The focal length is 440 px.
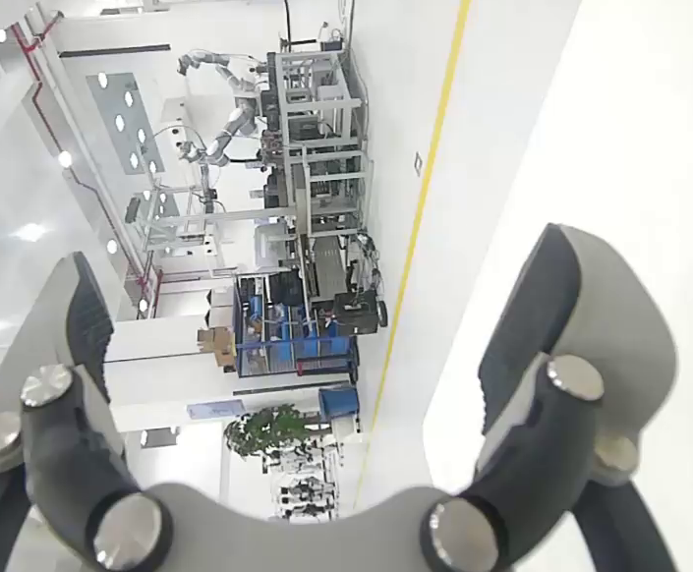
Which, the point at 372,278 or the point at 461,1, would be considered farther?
the point at 372,278

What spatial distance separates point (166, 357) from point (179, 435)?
167.8 cm

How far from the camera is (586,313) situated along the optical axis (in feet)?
0.284

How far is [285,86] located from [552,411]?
163.30 inches

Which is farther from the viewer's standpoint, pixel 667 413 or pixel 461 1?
pixel 461 1

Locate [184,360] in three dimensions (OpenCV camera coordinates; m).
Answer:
(-2.248, 0.957, 5.936)

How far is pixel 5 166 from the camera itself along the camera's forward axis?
4440 millimetres

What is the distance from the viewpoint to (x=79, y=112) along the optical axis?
521.3 centimetres

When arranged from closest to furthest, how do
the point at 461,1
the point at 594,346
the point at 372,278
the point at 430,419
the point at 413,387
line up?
1. the point at 594,346
2. the point at 430,419
3. the point at 461,1
4. the point at 413,387
5. the point at 372,278

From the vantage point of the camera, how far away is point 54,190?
5350mm

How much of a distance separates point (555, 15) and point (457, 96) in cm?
79.3

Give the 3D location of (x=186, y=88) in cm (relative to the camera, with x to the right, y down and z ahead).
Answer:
(-209.8, -257.9, 516.2)

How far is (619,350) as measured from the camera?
85mm

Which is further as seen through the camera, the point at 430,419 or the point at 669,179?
the point at 430,419

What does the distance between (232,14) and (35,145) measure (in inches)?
116.53

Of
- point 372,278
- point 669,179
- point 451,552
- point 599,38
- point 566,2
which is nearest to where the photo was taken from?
point 451,552

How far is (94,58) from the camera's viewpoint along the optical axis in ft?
16.023

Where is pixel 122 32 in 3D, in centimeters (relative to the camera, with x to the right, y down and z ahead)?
(-278.1, -313.7, 471.3)

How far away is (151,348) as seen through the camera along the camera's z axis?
19.493ft

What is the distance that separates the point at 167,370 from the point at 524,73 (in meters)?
5.591

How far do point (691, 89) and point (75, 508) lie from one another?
1.006ft

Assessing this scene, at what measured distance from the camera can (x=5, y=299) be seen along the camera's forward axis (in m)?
4.880

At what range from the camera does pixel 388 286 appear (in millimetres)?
4054
